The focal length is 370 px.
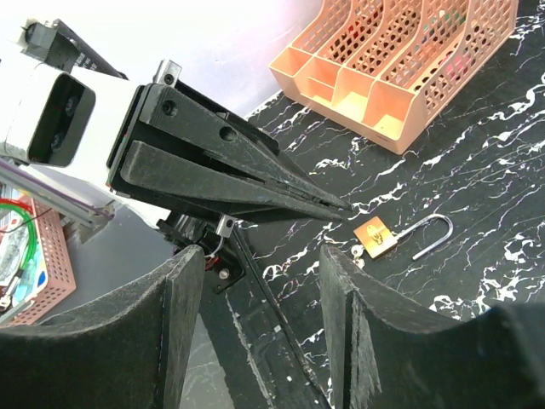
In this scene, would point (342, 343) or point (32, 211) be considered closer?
point (342, 343)

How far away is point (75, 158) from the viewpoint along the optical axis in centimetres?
19.2

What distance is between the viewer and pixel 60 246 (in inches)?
34.59

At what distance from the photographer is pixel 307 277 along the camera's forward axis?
1.969 ft

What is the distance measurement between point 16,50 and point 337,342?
0.17 m

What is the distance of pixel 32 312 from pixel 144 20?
652 millimetres

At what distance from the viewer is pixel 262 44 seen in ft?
2.67

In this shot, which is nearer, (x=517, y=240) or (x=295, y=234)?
(x=517, y=240)

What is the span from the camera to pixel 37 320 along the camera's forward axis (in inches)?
32.71

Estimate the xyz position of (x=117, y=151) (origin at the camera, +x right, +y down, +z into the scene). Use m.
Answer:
(-0.082, -0.028, 0.196)

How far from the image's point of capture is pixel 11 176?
0.74 m

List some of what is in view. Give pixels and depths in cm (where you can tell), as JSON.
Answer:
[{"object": "orange file organizer", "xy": [394, 68], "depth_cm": 68.2}, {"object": "brass padlock", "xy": [375, 237], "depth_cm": 57.0}, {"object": "key", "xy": [358, 251]}]

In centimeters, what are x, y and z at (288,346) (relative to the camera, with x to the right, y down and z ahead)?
(2.4, 21.6, 56.0)

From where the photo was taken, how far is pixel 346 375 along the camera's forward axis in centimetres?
9.0

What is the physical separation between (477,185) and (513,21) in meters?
0.33

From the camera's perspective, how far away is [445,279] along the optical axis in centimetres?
50.6

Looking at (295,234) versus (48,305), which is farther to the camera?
(48,305)

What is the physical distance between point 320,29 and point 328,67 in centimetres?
13.9
